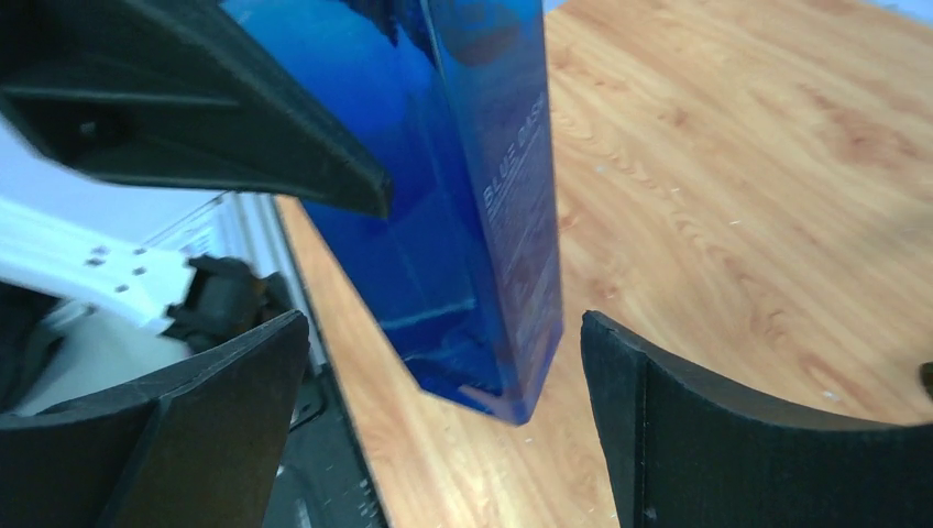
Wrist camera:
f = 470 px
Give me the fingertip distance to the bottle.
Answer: about 3.3 in
